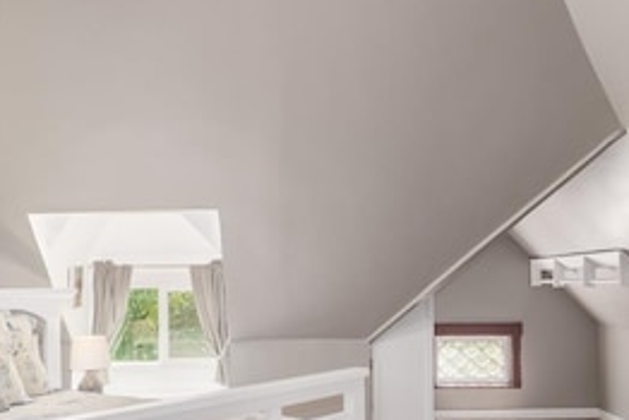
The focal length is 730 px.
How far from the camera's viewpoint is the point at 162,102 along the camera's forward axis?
3.43m

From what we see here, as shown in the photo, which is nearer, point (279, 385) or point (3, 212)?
point (279, 385)

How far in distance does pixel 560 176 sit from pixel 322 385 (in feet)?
5.94

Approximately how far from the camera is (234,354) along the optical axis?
461 cm

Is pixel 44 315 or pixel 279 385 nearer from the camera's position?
pixel 279 385

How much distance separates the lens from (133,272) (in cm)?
536

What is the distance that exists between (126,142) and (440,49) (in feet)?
5.06

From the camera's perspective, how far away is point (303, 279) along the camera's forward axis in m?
4.25

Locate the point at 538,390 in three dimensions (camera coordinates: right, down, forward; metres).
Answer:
(1.94, 1.58, 6.32)

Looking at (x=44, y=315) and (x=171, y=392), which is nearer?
(x=44, y=315)

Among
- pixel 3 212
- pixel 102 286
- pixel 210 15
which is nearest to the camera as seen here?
pixel 210 15

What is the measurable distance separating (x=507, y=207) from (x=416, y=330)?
1.20 metres

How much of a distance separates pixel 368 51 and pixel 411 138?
515 mm

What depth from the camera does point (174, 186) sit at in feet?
12.4

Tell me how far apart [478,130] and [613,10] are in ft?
2.64

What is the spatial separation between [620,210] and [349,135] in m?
1.70

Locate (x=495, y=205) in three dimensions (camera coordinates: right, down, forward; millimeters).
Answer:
(942, -12, 3900)

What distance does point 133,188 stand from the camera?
12.5 ft

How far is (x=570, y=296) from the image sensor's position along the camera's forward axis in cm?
637

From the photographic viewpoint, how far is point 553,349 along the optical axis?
6351mm

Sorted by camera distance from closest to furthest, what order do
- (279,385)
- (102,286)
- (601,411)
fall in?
(279,385) → (102,286) → (601,411)

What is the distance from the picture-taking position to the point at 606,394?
6211mm

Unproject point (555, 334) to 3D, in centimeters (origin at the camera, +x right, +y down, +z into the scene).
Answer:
(208, 110, 636)
